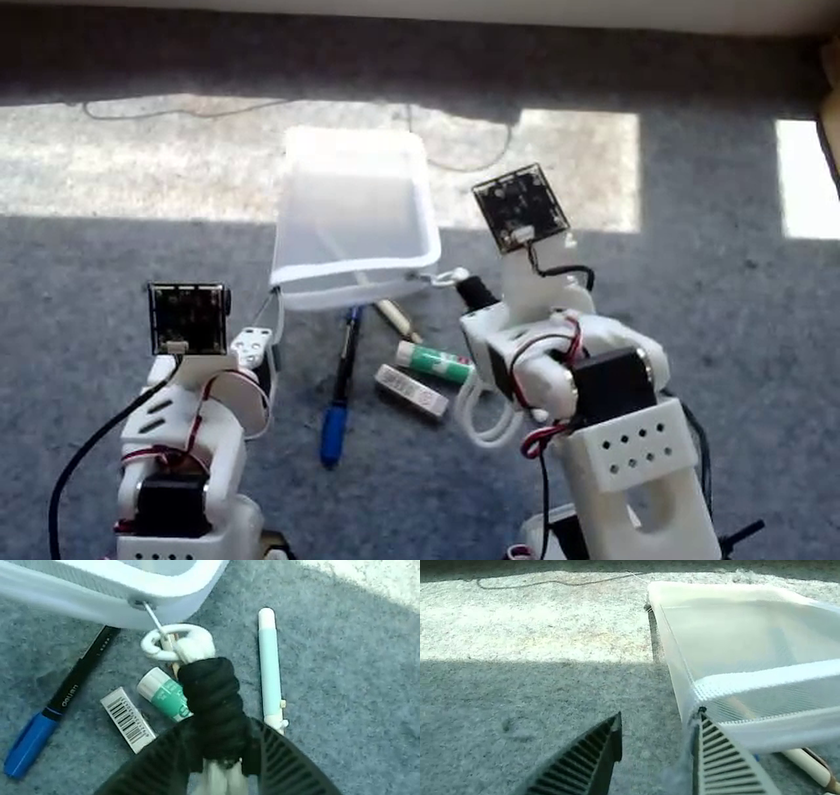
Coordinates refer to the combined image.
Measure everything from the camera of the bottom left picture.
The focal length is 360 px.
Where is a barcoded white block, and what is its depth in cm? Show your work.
Location: (128, 719)
Opposite edges: (117, 727), (139, 711)
Span in pixels = √((139 − 117)² + (727 − 711)²) = 27 px
Actual span ≈ 1.6 cm
Distance from the camera = focal length × actual span ÷ span in pixels = 360 × 1.6 ÷ 27 = 21.3 cm
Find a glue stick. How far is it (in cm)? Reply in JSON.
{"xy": [165, 694], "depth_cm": 21.9}
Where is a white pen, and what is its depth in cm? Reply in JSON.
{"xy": [268, 667], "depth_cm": 23.5}
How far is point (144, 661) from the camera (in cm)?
24.0
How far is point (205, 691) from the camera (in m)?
0.112
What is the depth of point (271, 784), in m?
0.095
